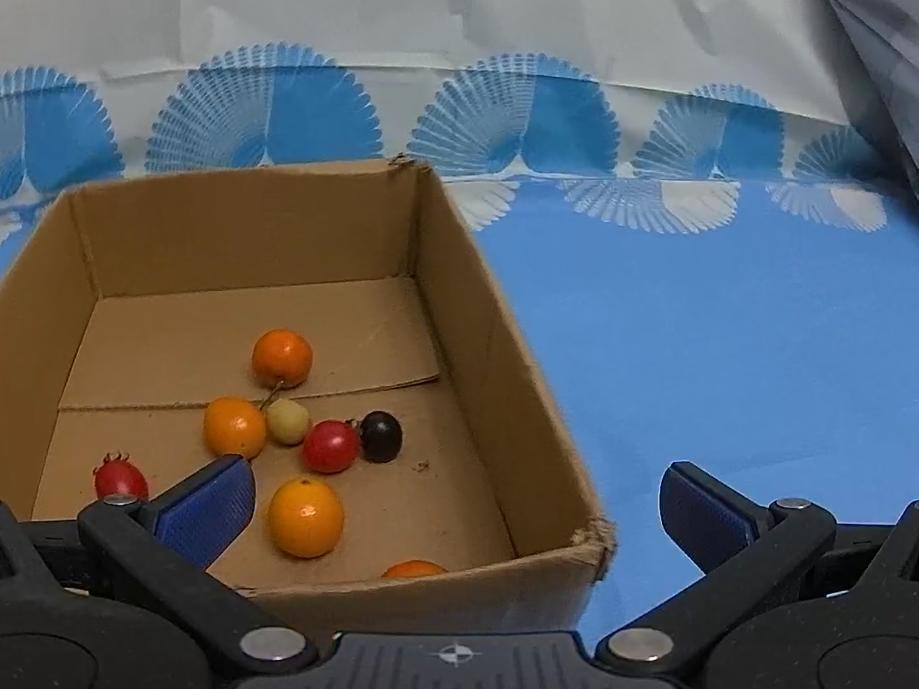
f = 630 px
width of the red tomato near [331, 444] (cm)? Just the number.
3.2
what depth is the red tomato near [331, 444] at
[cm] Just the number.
33.5
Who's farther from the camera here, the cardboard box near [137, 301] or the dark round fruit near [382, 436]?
cardboard box
